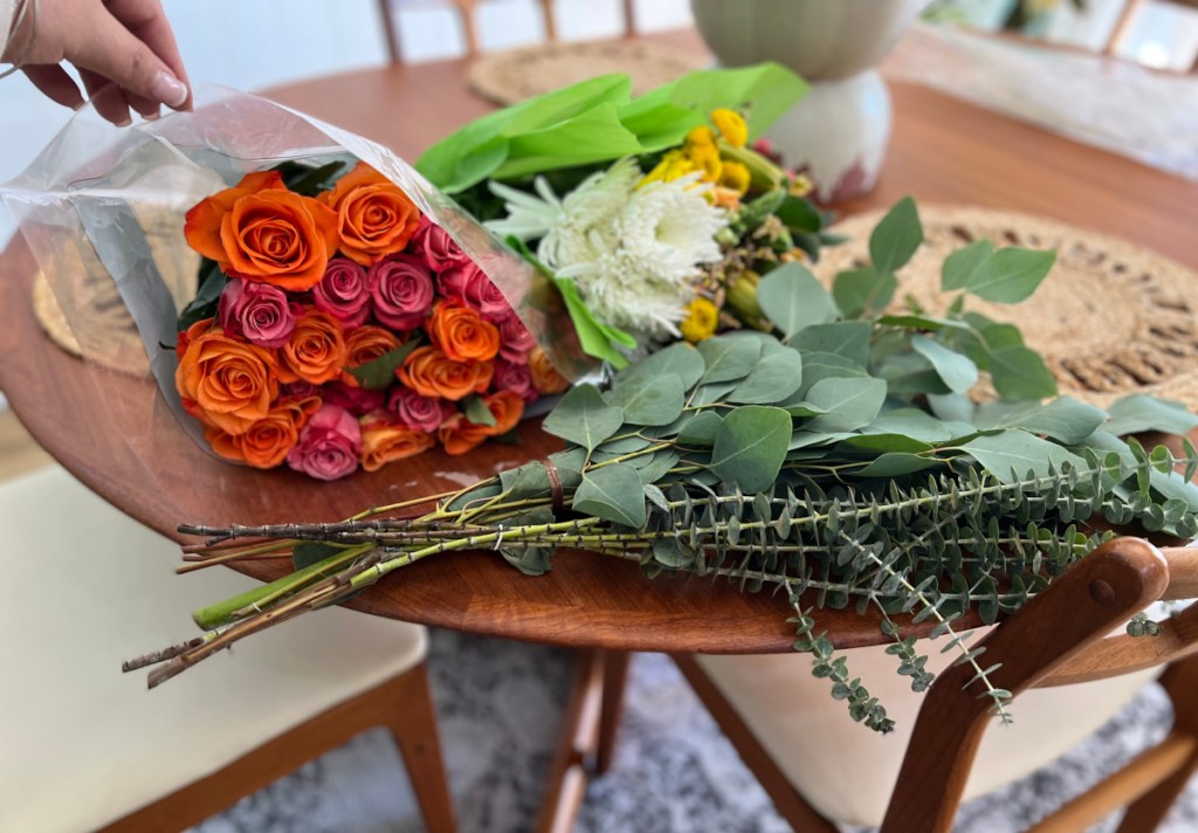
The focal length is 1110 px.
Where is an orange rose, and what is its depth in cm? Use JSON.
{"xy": [264, 233], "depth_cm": 60.8}
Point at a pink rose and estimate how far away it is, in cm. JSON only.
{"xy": [256, 312], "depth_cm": 60.9}
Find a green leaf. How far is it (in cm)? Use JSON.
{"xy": [1018, 454], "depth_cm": 58.7}
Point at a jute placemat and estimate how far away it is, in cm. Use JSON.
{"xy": [576, 67], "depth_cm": 139.6}
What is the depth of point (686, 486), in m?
0.61
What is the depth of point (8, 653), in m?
0.81
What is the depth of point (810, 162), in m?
1.02
